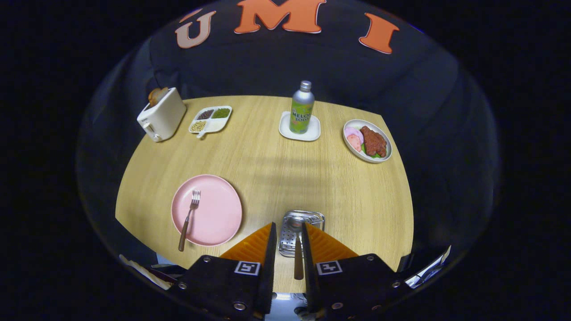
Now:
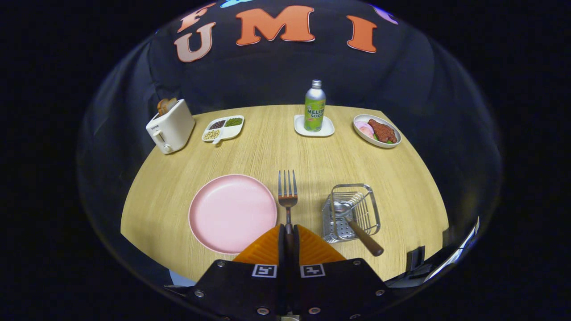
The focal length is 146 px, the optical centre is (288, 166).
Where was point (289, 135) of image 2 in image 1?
[272, 135]
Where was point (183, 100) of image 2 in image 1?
[174, 89]
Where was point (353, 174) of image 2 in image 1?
[325, 187]
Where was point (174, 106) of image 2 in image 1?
[164, 96]
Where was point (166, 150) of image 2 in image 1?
[156, 139]
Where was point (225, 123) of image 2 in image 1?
[212, 113]
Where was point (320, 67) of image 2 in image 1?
[322, 62]
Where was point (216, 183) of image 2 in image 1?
[195, 181]
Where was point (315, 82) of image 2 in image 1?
[304, 84]
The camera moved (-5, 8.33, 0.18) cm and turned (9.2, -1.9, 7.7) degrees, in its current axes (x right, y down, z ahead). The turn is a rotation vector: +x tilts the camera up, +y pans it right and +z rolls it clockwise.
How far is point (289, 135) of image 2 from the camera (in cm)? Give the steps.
Same point in image 1: (272, 135)
Lens distortion: small
Without the rotation = (272, 135) rotated by (-9.2, 1.9, -7.7) degrees = (275, 161)
Parallax in y = 161 - 135 = 26 px
Pixels from centre = 161 - 166 = -5 px
Depth = (focal length * move down - pixels from centre * move ahead) / parallax = (146 * 8.33 - (-5) * 0.18) / 26 = (1216.18 - (-0.9)) / 26 = 1217.08 / 26 = 46.8 cm
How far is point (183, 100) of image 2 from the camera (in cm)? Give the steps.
Same point in image 1: (174, 89)
Lens distortion: too large to triangulate
Estimated depth ~ 42.0 cm
